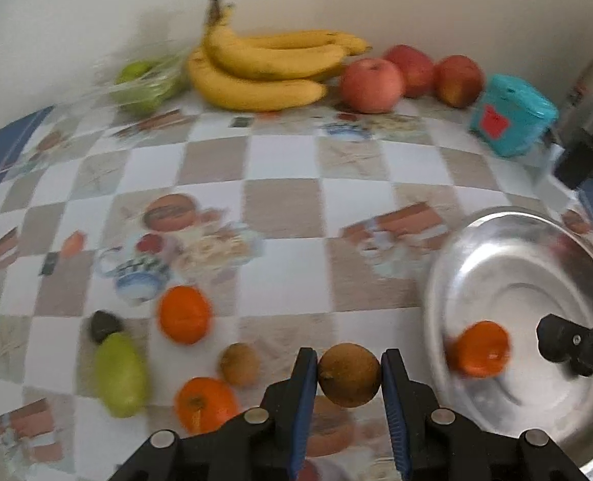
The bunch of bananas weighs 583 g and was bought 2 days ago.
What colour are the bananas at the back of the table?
The bananas are yellow.

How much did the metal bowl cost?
Can't tell from the photo.

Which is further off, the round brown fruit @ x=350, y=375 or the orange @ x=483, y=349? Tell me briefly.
Farther: the orange

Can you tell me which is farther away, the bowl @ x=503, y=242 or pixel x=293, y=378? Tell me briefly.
I'd go with the bowl @ x=503, y=242.

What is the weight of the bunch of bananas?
583 g

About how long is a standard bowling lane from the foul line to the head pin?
It is about 18.3 metres, or 60 feet, long.

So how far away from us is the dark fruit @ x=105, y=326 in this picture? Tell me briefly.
Roughly 18.7 cm from the viewpoint.

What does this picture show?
A black gripper holds a round brown fruit above a table with a checked, printed covering, with other fruit around it and a metal bowl on the right.

